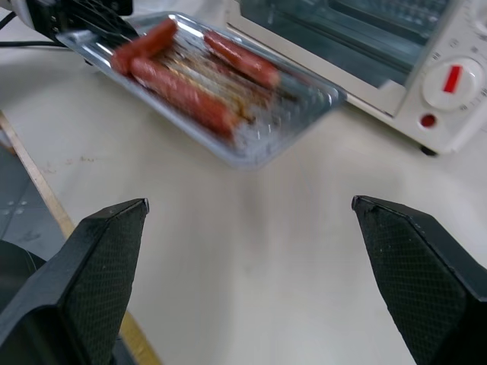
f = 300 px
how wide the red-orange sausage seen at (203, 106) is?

21 mm

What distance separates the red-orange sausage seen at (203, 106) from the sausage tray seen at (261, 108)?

50 mm

